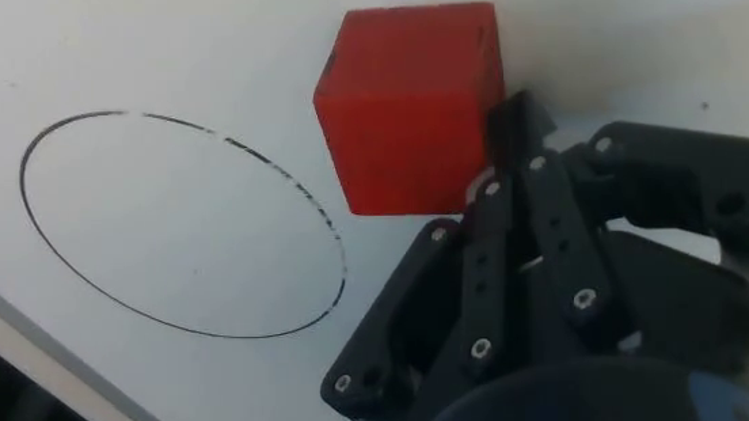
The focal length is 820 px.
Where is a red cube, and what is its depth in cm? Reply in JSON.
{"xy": [410, 83], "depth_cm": 24.7}
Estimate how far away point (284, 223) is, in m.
0.364
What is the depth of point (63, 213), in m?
0.385
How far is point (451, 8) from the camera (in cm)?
26.5
